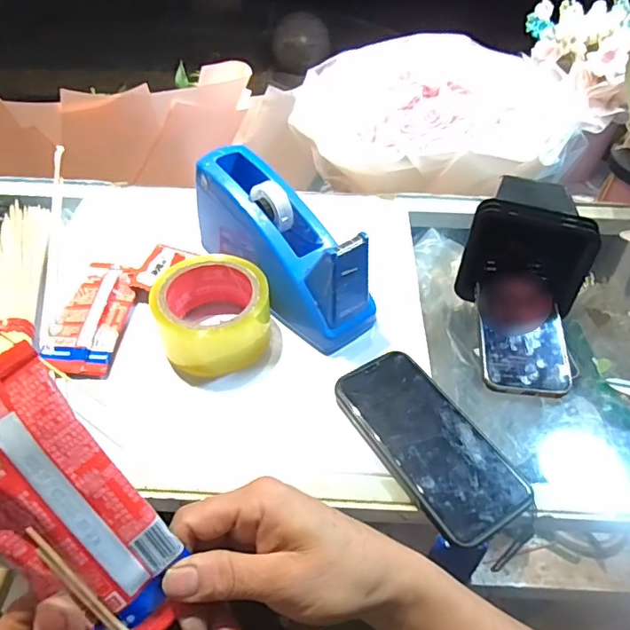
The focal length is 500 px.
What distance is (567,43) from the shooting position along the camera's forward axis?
1224 mm

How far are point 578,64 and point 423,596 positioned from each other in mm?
1351

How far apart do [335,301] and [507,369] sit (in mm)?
159

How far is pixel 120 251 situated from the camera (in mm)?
571

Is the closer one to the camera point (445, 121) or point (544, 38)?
point (445, 121)

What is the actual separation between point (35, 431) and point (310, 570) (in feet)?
0.439

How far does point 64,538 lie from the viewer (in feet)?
0.668

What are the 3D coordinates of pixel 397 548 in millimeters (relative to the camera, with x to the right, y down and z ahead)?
(43, 120, 257)

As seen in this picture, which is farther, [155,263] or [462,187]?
[462,187]

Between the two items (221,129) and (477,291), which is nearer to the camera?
(477,291)

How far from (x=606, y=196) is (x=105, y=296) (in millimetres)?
1201

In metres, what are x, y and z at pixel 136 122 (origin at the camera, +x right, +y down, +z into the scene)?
(-0.280, -0.302, 0.784)

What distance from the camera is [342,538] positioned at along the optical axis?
0.244 m

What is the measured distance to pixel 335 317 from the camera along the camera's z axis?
17.43 inches

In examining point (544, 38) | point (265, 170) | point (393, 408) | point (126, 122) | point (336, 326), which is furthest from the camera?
point (544, 38)

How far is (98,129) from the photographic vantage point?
76.2 cm

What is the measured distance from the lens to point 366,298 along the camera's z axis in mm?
461

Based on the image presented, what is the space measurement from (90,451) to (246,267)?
0.875 feet

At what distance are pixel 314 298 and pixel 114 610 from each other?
0.282m

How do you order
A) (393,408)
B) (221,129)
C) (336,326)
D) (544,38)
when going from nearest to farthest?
(393,408) < (336,326) < (221,129) < (544,38)

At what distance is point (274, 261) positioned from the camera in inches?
18.05

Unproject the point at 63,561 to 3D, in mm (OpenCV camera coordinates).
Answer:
(-103, 101, 205)

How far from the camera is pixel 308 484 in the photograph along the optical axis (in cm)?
38.1
